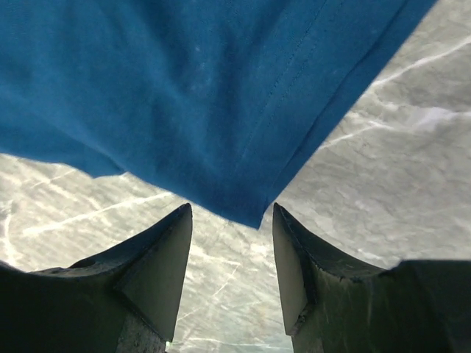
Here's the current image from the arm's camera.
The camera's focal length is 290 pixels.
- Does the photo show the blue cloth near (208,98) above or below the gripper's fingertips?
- Above.
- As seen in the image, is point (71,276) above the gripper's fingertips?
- No.
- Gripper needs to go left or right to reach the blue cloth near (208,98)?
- Left.
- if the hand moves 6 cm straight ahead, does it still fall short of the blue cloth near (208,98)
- No.
